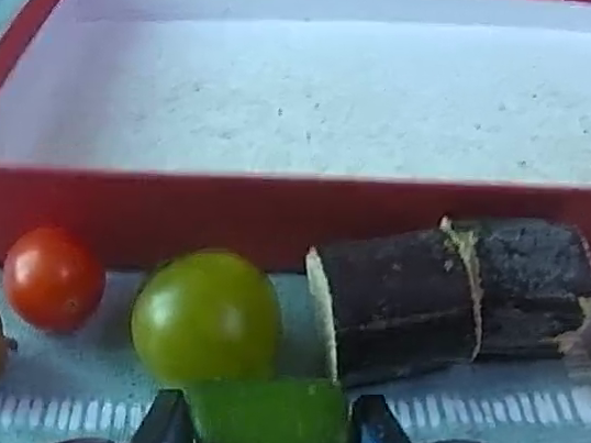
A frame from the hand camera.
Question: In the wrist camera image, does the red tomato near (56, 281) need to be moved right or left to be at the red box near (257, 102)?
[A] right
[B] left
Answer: A

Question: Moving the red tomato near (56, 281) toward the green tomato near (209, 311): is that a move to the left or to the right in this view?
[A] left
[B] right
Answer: B

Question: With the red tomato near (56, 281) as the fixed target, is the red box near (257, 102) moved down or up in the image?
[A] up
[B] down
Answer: B

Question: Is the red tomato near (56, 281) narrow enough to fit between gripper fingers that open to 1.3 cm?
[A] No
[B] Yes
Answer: A

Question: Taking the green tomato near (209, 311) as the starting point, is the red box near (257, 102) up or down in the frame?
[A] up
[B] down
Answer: A

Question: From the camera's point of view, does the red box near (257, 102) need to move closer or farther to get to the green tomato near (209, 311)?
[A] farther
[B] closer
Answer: B

